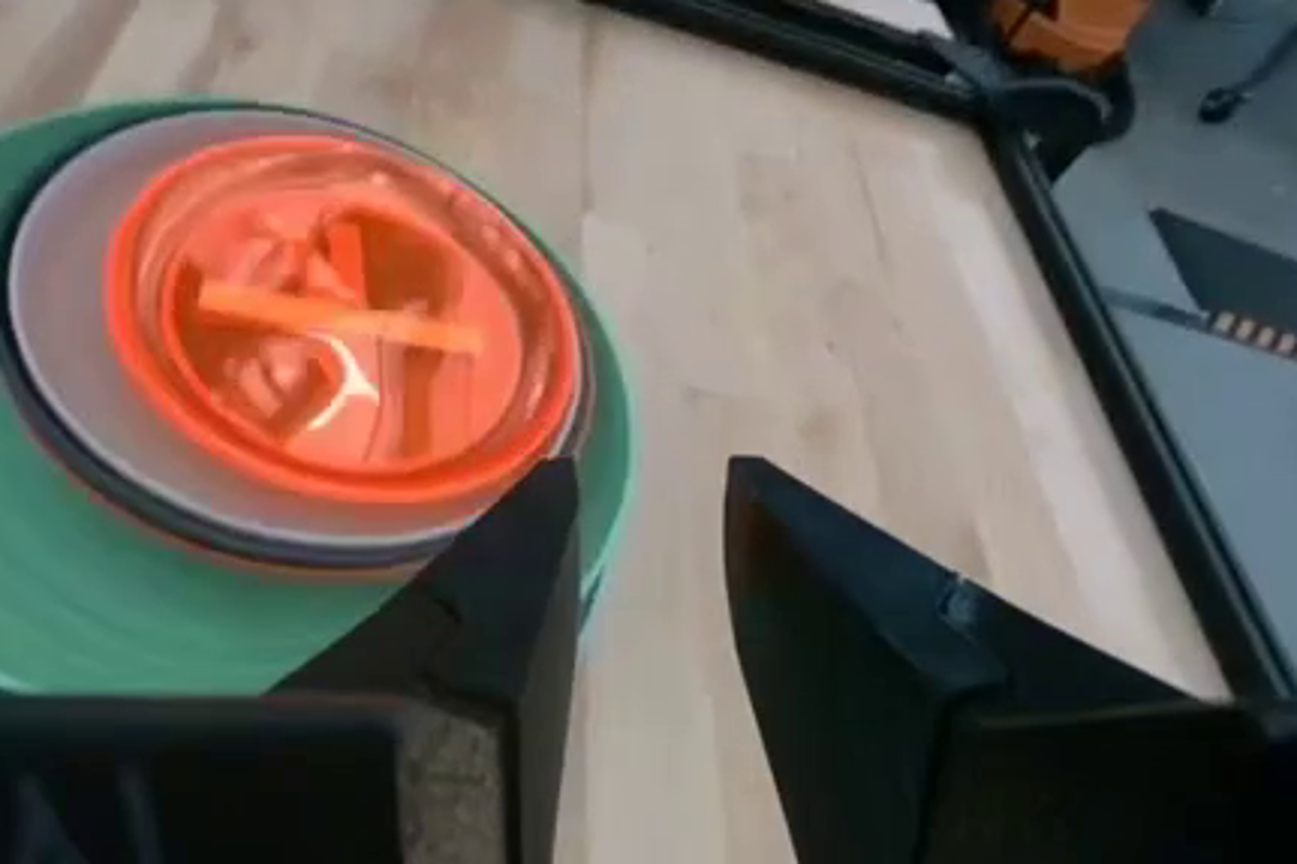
The light green plate located at x=70, y=606 and the translucent orange plate located at x=344, y=335 differ in depth, and the closer of them is the light green plate.
For the translucent orange plate located at x=344, y=335, the width is six inches.
